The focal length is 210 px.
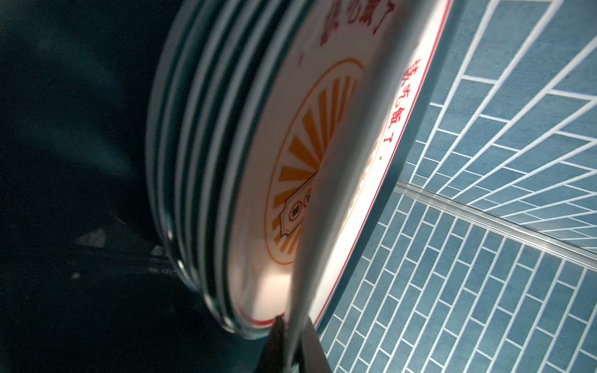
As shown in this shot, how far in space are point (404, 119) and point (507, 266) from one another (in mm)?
741

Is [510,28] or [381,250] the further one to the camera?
[381,250]

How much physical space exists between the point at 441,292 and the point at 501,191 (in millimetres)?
332

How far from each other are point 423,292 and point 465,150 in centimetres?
45.5

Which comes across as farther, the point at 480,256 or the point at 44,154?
the point at 480,256

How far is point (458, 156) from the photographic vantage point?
42.2 centimetres

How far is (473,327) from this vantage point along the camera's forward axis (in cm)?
60.0

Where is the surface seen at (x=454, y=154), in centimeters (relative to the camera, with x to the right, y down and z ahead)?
(33.1, -9.3, 42.0)

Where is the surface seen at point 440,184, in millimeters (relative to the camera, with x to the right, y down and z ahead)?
(428, -50, 593)

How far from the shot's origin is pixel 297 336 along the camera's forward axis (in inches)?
3.10

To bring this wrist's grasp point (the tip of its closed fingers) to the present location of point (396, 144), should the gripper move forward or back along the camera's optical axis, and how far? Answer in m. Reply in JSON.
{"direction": "forward", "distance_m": 0.073}

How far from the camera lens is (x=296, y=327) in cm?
7.9

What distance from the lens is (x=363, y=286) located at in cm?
73.0

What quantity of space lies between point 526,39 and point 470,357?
738mm

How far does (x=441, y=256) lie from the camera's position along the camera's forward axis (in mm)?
661

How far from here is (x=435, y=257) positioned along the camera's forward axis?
2.187 ft

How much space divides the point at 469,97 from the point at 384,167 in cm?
23.3

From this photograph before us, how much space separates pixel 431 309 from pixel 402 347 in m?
0.144

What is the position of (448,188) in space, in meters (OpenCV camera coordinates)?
(0.449, -0.040, 0.591)

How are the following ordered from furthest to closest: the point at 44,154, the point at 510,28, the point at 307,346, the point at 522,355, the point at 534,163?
the point at 522,355 > the point at 534,163 > the point at 510,28 > the point at 307,346 > the point at 44,154

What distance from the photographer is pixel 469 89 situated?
272mm

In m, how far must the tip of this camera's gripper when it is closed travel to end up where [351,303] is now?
0.731

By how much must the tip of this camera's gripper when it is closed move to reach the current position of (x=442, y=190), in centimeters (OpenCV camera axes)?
(45.1, -8.8, 52.1)

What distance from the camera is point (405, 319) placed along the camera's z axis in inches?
26.21

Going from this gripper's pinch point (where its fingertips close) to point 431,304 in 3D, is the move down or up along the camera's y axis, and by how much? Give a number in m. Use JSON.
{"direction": "down", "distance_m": 0.241}

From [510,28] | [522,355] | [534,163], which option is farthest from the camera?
[522,355]

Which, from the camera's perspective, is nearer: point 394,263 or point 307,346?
point 307,346
